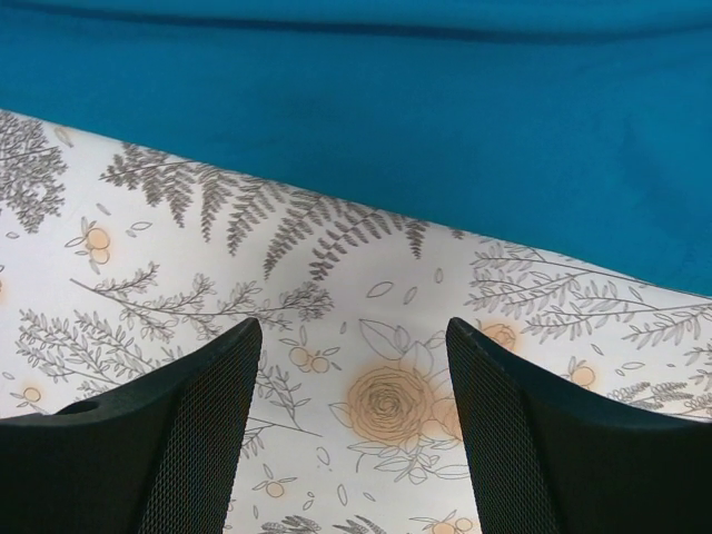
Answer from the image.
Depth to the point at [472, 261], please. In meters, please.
Looks like 0.187 m.
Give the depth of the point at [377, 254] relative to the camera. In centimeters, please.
Looks like 18.9 cm.
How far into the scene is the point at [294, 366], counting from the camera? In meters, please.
About 0.205 m from the camera.
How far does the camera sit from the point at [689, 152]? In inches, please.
Around 6.7 in.
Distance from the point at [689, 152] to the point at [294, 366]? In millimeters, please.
Roughly 187 mm in a straight line.
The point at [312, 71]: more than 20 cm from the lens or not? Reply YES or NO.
NO
